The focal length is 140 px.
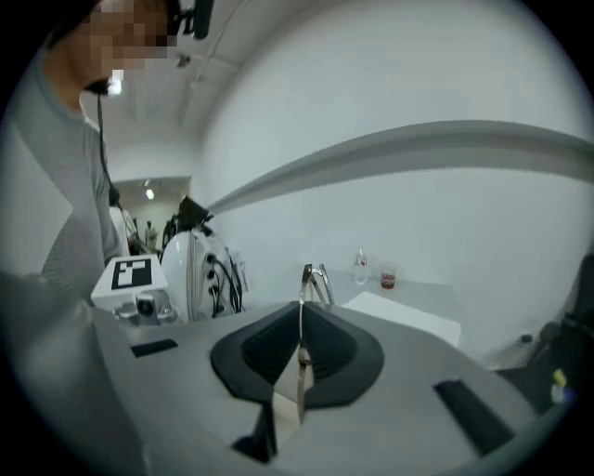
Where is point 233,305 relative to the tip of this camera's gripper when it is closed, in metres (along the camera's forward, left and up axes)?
(0.295, 0.204, -0.177)

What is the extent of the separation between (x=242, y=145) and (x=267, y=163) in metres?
0.55

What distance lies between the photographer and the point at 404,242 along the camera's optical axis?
24.92 inches

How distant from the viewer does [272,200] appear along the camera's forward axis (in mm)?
1289

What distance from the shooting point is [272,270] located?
1.53m

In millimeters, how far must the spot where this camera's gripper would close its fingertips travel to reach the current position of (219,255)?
401

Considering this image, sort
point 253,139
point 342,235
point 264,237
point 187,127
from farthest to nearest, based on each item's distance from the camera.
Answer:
point 187,127 > point 264,237 > point 253,139 > point 342,235

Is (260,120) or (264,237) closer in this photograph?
(260,120)

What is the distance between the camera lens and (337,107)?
0.59 m

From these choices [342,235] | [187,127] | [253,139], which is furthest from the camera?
[187,127]

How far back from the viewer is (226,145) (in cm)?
153.7

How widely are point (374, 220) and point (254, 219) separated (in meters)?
1.28

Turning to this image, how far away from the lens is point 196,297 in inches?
13.07

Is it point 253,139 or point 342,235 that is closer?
point 342,235

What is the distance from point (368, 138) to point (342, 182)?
0.29 m

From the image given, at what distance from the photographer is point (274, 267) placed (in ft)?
4.92

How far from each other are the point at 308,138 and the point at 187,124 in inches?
125.14

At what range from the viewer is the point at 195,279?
0.34m

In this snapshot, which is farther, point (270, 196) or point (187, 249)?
point (270, 196)

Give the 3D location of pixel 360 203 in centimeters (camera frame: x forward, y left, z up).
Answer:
(75.9, -36.0, 18.2)

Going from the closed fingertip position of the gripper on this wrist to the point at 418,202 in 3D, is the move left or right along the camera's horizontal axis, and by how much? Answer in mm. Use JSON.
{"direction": "right", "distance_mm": 591}

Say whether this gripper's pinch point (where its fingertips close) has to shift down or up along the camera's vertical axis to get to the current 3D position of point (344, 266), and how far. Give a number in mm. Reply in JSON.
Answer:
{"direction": "down", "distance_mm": 164}

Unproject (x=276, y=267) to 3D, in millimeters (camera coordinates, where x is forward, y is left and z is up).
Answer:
(1477, 241, -354)

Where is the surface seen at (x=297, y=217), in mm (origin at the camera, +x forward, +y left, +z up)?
(1121, 7, 142)

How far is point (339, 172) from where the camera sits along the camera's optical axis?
0.81 metres

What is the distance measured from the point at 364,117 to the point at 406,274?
33.21 inches

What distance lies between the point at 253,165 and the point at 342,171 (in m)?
0.83
